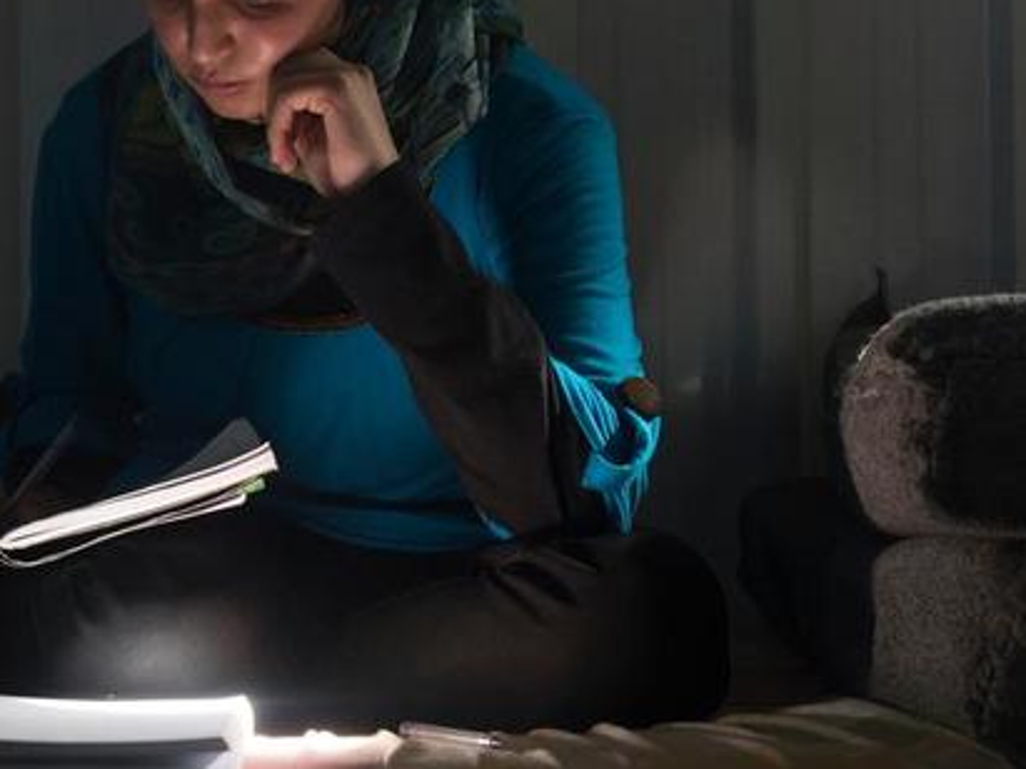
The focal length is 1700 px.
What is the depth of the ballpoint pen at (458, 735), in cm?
102.6
